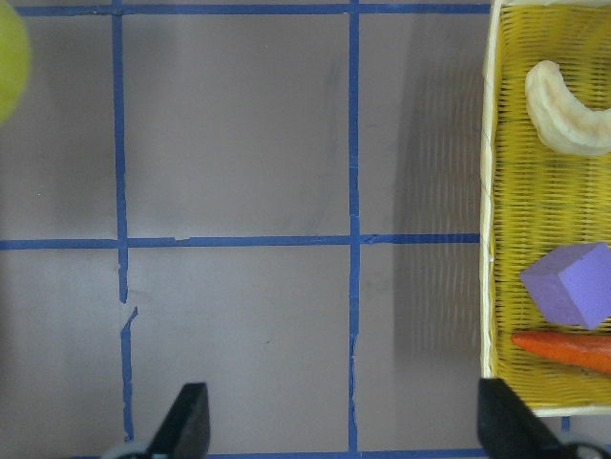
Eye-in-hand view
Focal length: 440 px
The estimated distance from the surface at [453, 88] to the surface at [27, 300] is 50.1 cm.
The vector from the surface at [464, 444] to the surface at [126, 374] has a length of 37.8 cm.
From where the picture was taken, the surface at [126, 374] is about 47.6 cm away.
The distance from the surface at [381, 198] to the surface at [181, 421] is 37.4 cm.
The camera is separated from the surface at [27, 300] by 46.9 cm.
